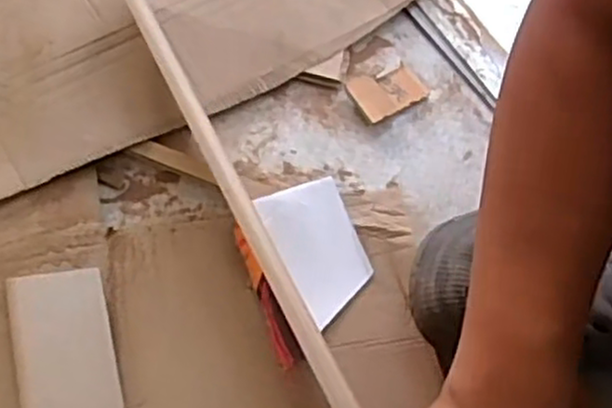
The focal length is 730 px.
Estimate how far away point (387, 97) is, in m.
0.658
